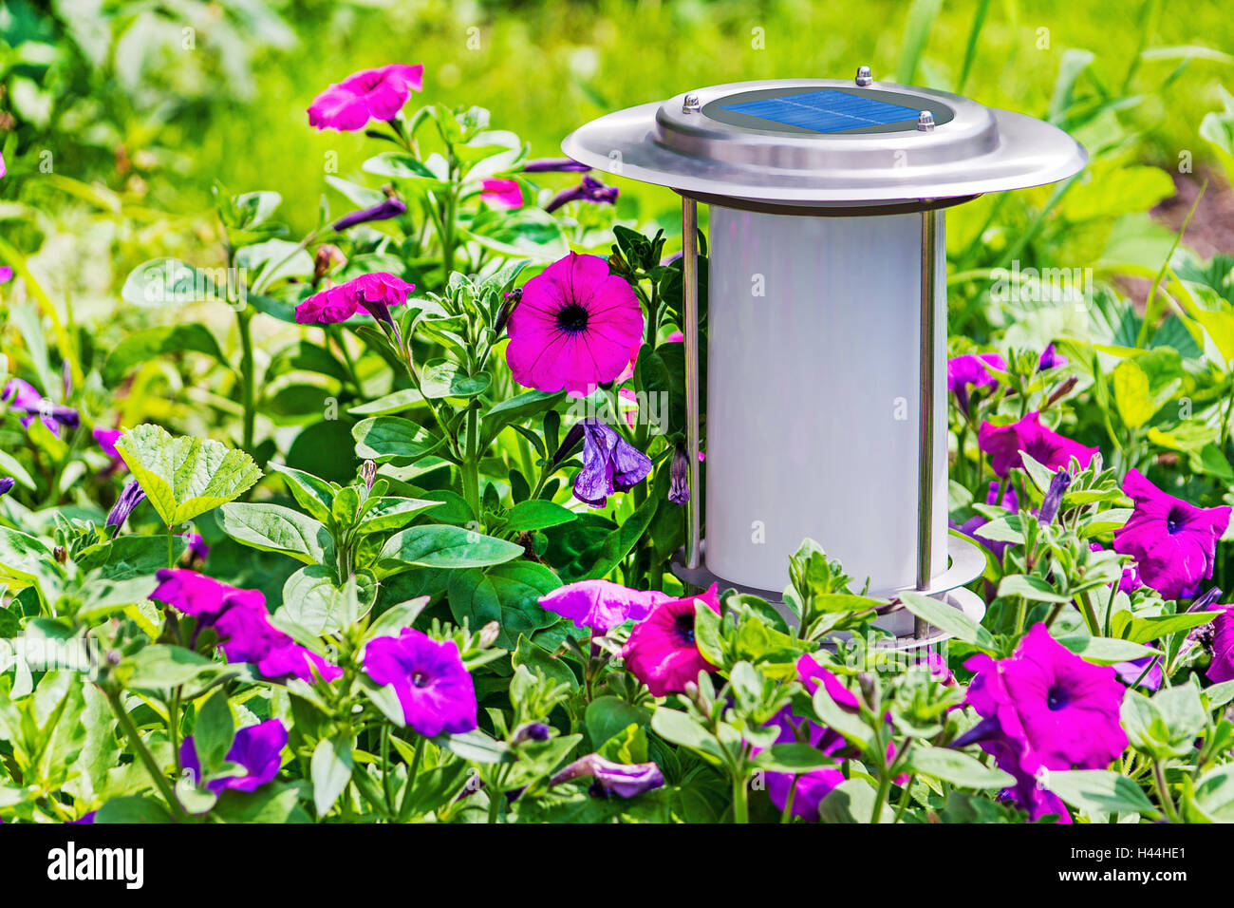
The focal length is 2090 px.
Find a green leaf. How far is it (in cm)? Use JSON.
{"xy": [185, 472], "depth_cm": 79.4}
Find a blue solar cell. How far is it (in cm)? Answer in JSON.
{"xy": [826, 111], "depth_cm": 81.7}
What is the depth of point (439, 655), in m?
0.71
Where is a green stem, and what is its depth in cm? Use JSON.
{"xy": [247, 376], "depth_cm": 102.2}
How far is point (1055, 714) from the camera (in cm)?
71.8
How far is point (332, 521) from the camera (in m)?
0.78
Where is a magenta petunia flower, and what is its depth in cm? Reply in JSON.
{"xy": [1044, 714], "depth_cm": 71.3}
